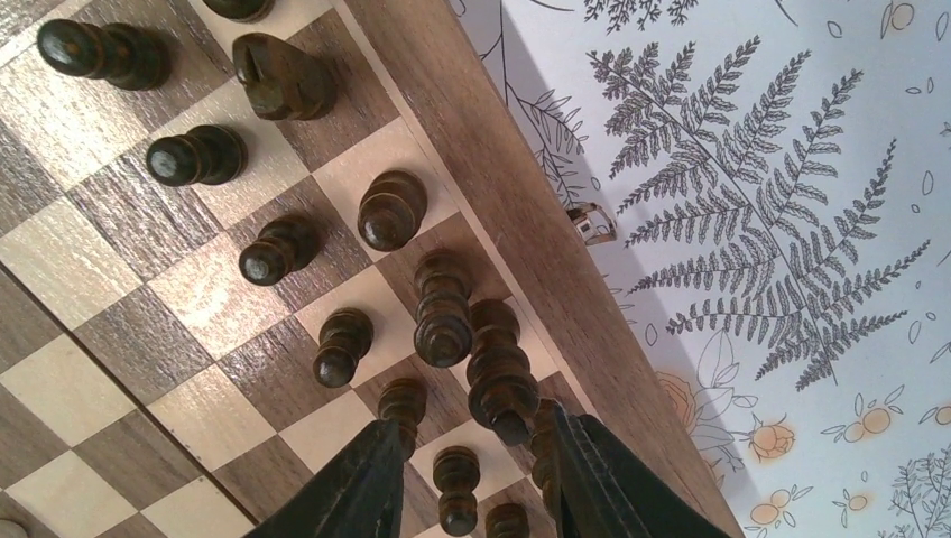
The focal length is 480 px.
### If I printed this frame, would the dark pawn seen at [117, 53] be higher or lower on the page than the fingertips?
higher

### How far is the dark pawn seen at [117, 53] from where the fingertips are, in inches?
4.6

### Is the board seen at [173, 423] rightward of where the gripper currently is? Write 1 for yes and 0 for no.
0

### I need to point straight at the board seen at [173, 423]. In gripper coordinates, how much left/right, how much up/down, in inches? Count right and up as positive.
[-4.0, -1.5]

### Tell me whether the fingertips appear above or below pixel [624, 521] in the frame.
above

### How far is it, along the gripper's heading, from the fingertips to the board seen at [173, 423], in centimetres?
4.3

